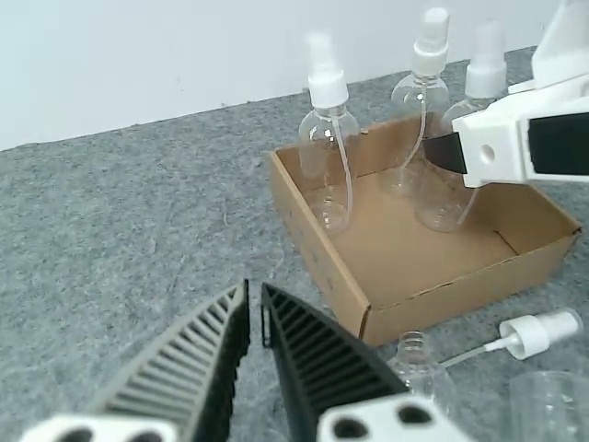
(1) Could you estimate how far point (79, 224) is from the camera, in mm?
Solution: About 421 mm
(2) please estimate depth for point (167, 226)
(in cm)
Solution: About 41.3 cm
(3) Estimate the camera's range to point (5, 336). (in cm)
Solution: About 33.6 cm
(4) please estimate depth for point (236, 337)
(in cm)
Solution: About 11.1 cm
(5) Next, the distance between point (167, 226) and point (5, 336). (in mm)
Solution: About 159 mm
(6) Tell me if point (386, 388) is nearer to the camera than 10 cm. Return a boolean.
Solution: True
